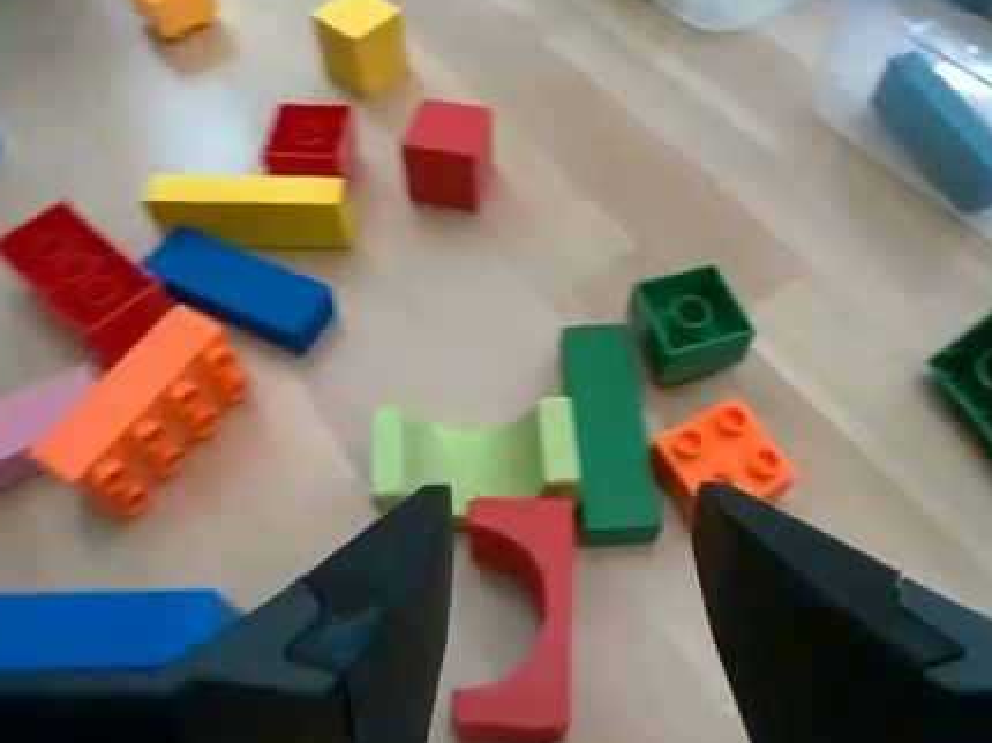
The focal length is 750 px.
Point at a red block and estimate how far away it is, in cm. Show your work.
Position in the image: (448, 137)
Opposite edges: (442, 204), (453, 101)
Apparent span = √((453 − 442)² + (204 − 101)²) = 104 px
True span ≈ 4.1 cm
Distance from the camera = focal length × true span ÷ apparent span = 750 × 4.1 ÷ 104 = 29.6 cm
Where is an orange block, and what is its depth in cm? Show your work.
Position in the image: (114, 448)
Opposite edges: (80, 488), (225, 338)
Apparent span = √((225 − 80)² + (488 − 338)²) = 209 px
True span ≈ 6.2 cm
Distance from the camera = focal length × true span ÷ apparent span = 750 × 6.2 ÷ 209 = 22.2 cm
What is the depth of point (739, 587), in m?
0.096
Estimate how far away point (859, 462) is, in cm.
24.9
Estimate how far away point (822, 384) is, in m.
0.265
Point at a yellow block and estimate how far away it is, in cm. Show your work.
Position in the image: (264, 211)
Opposite edges: (148, 212), (349, 212)
Apparent span = 349 − 148 = 201 px
True span ≈ 7.8 cm
Distance from the camera = focal length × true span ÷ apparent span = 750 × 7.8 ÷ 201 = 29.1 cm
